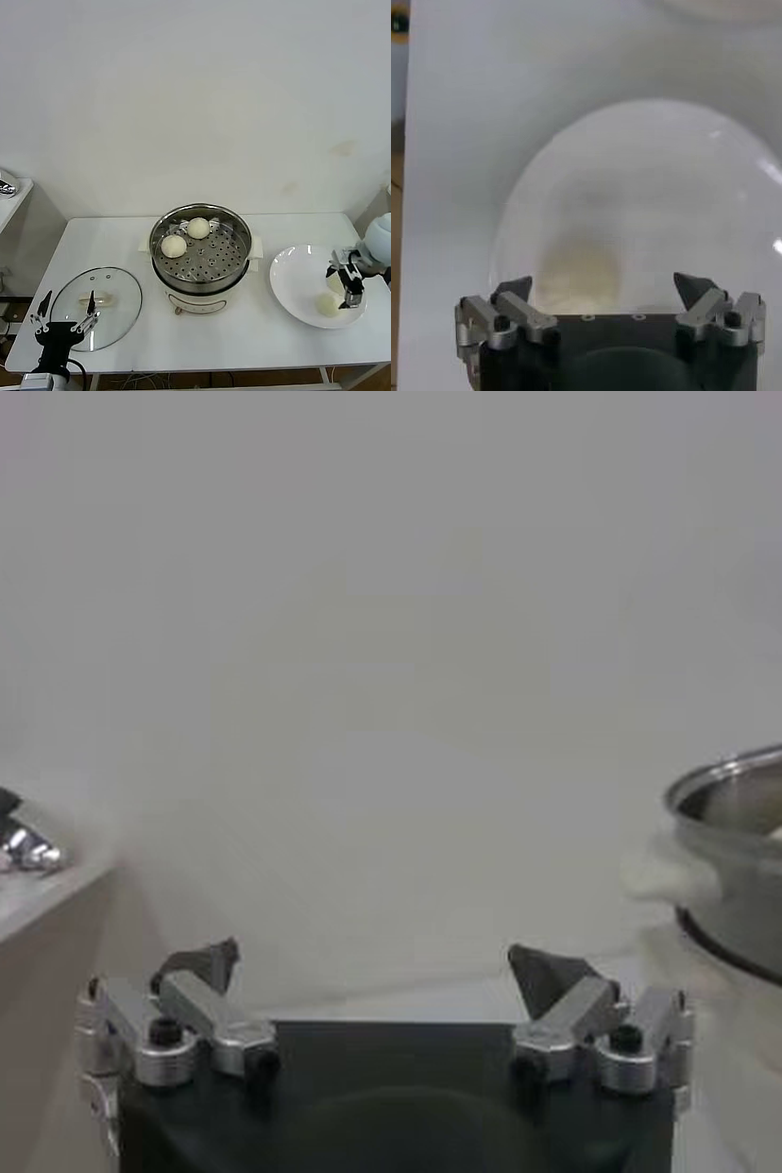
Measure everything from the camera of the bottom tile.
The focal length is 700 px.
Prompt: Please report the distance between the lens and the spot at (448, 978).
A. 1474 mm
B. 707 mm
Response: B

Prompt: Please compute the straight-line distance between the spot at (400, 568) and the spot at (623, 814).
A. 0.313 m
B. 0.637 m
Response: A

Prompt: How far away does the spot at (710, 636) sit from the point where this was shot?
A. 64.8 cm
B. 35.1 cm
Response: A

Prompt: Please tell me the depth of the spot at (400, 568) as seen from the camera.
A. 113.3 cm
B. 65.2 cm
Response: B

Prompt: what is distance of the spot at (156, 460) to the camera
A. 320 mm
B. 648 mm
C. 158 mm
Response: B

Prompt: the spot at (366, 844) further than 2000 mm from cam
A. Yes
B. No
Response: B

